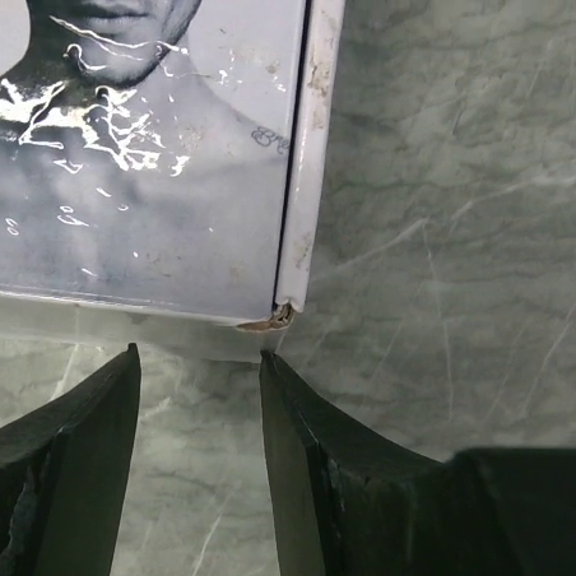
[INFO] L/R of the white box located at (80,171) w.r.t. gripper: Left.
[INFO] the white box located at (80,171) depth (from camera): 10.3 cm.
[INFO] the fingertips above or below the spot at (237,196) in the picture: Below.
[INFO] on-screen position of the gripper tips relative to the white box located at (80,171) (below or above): Below.
